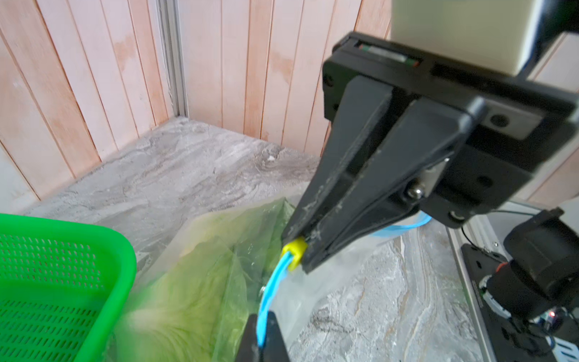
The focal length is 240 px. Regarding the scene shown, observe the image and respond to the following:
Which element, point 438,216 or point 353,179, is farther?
point 438,216

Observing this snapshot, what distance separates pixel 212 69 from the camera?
642 millimetres

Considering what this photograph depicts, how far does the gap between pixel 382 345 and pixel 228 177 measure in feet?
1.230

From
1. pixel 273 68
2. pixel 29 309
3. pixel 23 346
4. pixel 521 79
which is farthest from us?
pixel 273 68

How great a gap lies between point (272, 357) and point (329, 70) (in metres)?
0.122

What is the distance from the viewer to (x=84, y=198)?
39.4 centimetres

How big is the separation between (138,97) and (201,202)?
13.01 inches

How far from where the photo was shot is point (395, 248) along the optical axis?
1.449ft

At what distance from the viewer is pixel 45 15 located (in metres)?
0.353

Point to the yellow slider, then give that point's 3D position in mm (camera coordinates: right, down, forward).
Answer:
(296, 252), at (2, 29, 105)

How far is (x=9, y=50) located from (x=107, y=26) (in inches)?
7.04

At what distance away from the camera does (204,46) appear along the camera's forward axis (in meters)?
0.614

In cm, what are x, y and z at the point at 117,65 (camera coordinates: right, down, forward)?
(-37.5, -23.6, 49.2)

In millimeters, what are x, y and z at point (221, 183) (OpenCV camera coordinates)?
(-143, 6, 490)

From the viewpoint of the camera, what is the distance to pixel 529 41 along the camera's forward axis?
3.49 inches

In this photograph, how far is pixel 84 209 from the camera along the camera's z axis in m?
0.377

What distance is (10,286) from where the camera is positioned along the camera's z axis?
0.265m

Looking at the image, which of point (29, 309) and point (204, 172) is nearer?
point (29, 309)
